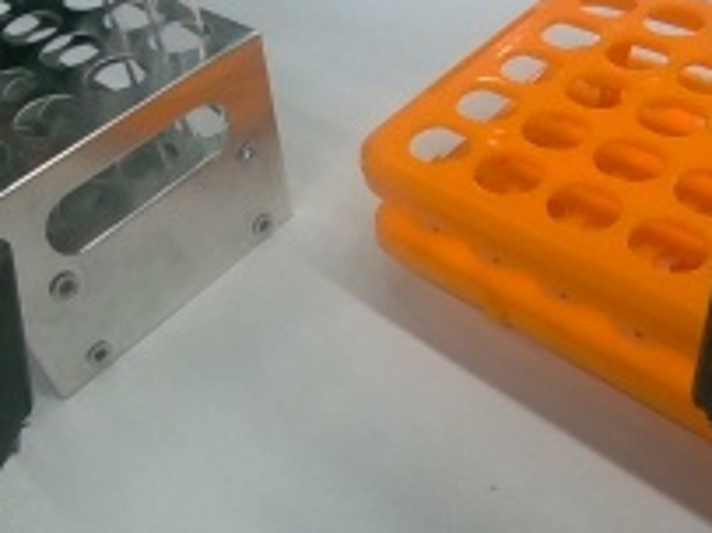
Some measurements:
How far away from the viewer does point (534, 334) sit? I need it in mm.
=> The camera is 211 mm from point (534, 334).
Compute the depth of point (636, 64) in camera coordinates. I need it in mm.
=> Point (636, 64) sits about 242 mm away.
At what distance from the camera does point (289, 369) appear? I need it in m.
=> The camera is 0.227 m from point (289, 369).
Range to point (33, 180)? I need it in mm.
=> It's roughly 184 mm from the lens.
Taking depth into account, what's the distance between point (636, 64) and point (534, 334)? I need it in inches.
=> Around 3.7 in.
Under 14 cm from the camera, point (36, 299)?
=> No.
